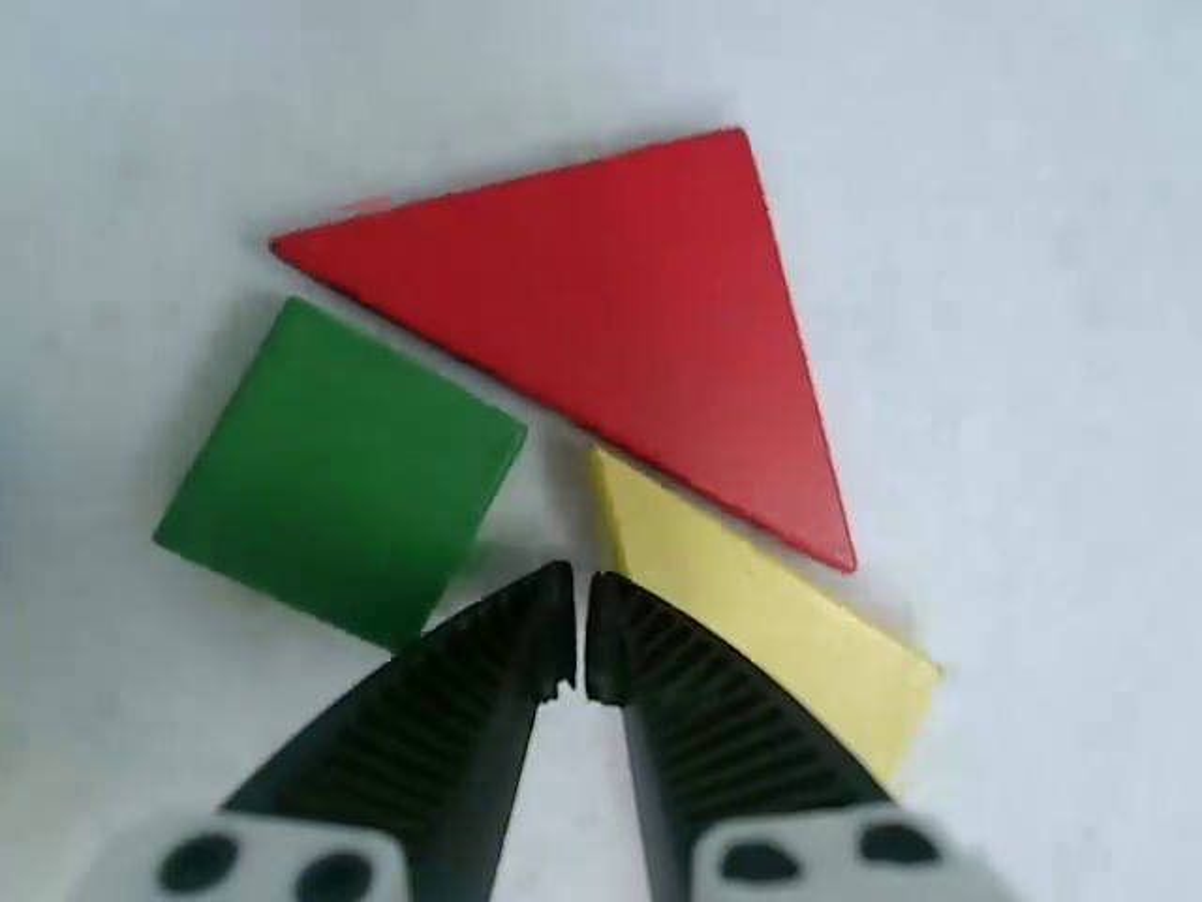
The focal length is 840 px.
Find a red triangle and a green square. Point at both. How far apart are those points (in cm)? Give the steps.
Red triangle: pixel (601, 311), depth ≈ 11.7 cm
Green square: pixel (340, 461), depth ≈ 10.8 cm
Gap in the image plane ≈ 3.9 cm
Depth gap = 11.7 - 10.8 = 0.9 cm
Distance = sqrt(gap in the image plane^2 + depth gap^2) = sqrt(3.9^2 + 0.9^2) = 4.0 cm
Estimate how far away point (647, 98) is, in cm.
12.4
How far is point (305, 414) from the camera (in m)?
0.106
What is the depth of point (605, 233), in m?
0.117
